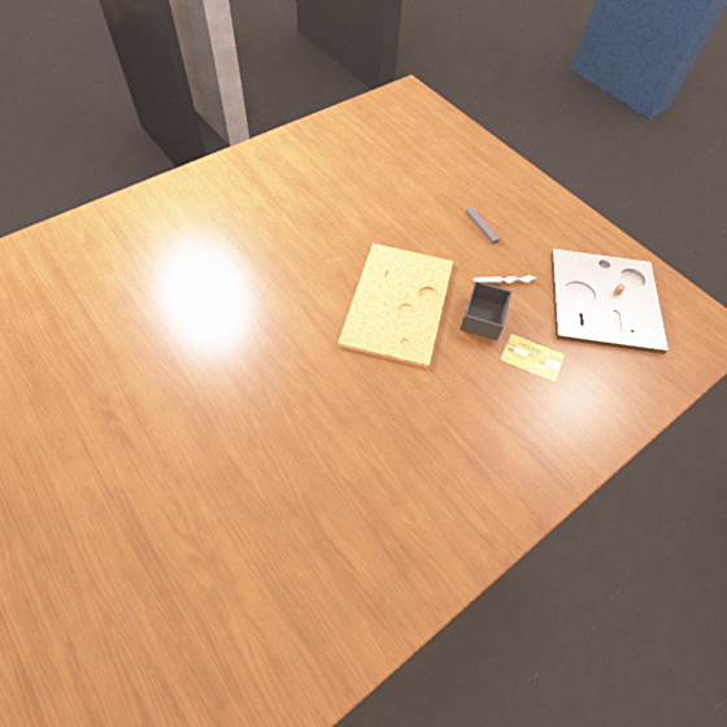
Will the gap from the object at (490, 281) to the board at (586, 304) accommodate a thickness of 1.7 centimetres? yes
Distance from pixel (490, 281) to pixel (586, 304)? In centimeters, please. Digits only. 15.9
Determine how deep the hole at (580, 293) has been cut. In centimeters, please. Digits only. 0.5
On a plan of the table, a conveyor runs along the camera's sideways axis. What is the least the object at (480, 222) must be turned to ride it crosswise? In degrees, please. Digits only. 31
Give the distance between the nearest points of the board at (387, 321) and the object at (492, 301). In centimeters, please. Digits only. 3.4
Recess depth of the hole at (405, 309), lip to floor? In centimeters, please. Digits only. 0.4
